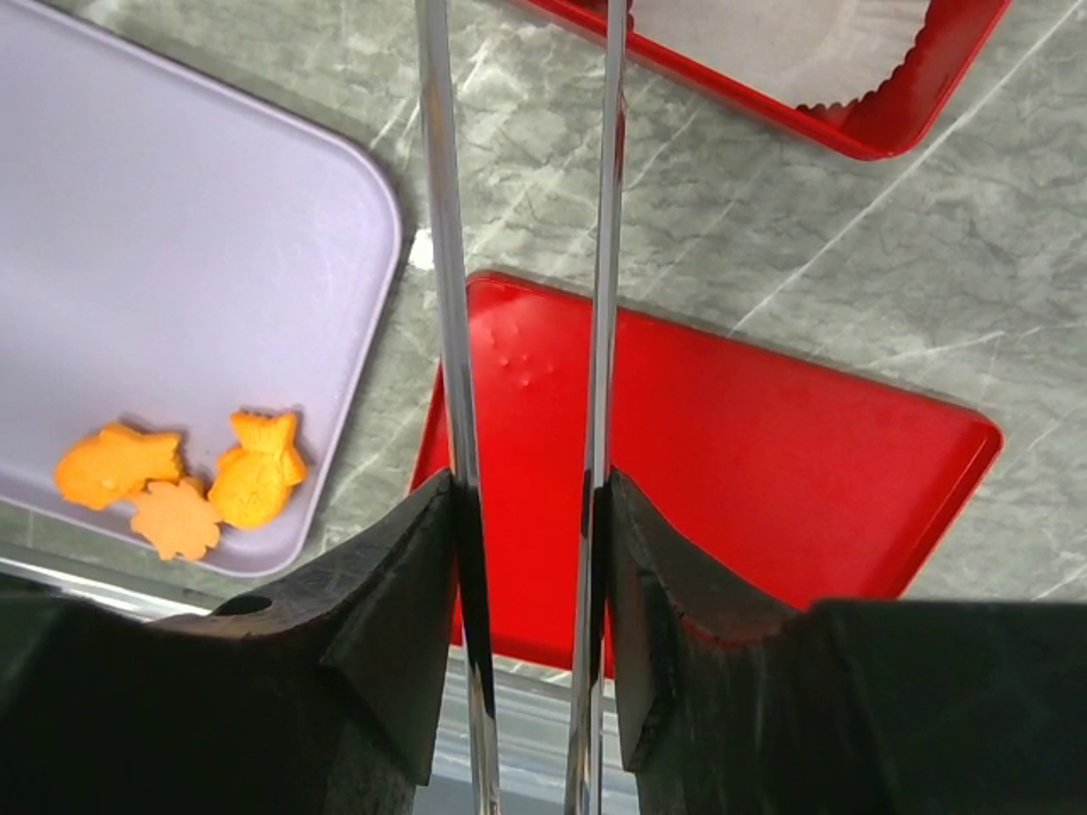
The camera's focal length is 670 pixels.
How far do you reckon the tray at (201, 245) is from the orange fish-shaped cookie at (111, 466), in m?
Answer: 0.11 m
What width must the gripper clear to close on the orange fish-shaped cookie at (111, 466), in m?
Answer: 0.03 m
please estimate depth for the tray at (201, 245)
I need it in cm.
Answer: 27 cm
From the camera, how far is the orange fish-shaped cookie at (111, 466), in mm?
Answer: 298 mm
